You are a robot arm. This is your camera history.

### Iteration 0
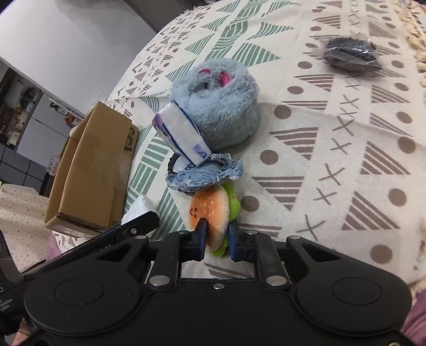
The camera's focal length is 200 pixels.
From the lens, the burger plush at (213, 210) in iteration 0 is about 13.5 cm away.

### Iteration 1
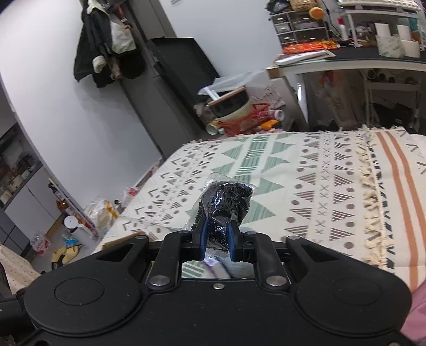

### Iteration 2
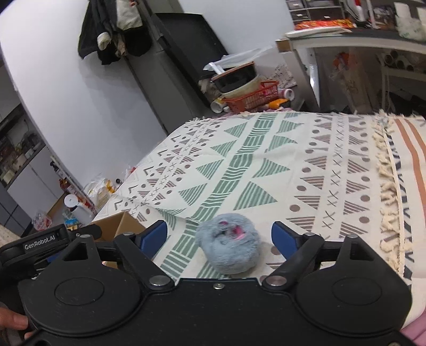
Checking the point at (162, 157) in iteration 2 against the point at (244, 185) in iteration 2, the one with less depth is the point at (244, 185) in iteration 2.
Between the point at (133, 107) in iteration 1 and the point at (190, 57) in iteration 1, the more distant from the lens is the point at (133, 107) in iteration 1.
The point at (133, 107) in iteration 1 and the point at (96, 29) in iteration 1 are 86.6 cm apart.
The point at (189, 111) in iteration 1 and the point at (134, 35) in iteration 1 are 85.9 cm apart.
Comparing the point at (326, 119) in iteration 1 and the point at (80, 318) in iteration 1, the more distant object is the point at (326, 119) in iteration 1.
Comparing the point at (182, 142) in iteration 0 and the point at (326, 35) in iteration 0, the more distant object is the point at (326, 35) in iteration 0.
